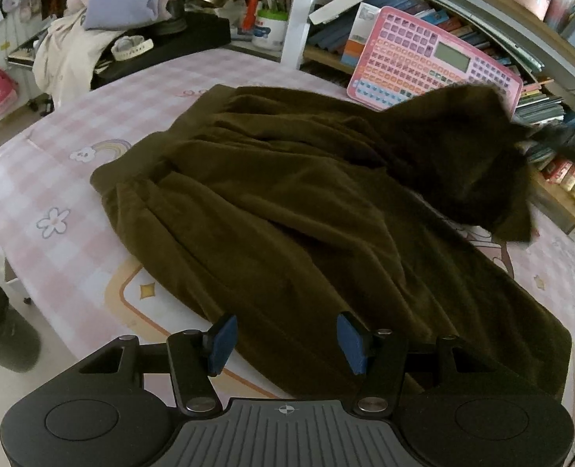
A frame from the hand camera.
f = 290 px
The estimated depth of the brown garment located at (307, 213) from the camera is 24.7 centimetres.
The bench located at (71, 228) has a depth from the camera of 20.9 centimetres.
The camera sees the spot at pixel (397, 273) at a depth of 22.0 centimetres.
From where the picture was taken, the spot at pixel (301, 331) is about 18.1 centimetres away.
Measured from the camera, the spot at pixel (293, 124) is 30.0 centimetres away.
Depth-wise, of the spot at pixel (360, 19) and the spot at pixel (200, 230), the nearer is the spot at pixel (200, 230).
